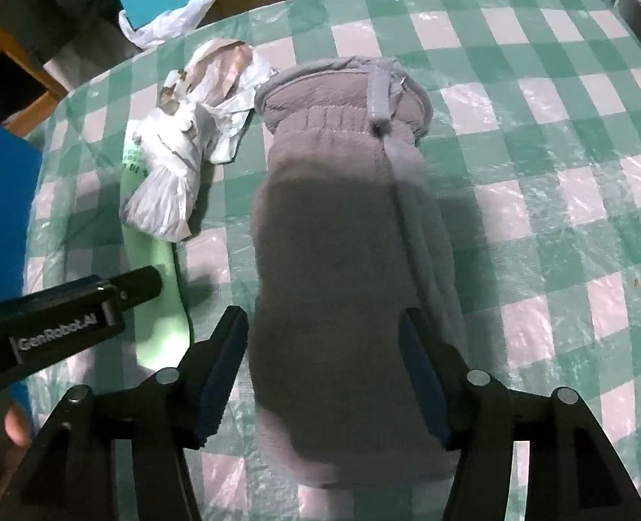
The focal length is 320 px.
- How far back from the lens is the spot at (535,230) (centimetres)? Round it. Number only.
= 15
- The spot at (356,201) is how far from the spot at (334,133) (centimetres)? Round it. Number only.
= 4
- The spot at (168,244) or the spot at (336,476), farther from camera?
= spot at (168,244)
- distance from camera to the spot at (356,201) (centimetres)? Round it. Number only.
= 14
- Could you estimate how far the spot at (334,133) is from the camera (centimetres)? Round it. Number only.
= 14
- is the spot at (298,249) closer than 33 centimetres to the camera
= yes
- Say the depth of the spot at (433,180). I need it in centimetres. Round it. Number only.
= 17
